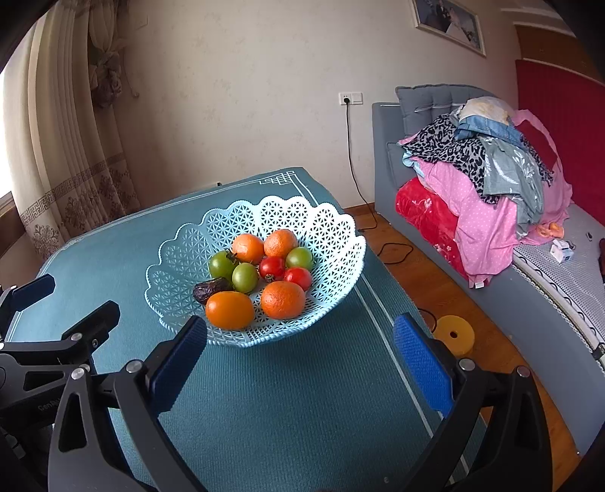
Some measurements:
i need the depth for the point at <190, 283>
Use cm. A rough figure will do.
24cm
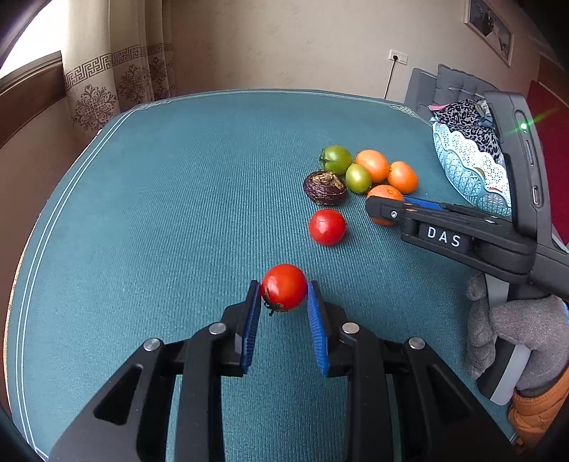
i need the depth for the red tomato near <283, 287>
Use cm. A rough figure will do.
11cm
